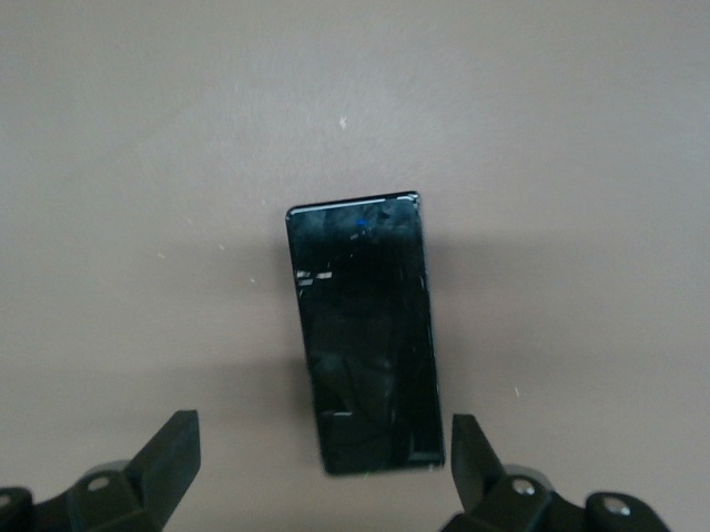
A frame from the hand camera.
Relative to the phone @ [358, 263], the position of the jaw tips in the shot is lower.
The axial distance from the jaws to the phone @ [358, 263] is 61 mm.
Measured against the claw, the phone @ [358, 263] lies right.
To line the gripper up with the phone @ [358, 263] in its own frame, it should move 12 mm to the right and 55 mm up.
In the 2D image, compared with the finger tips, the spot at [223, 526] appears lower.
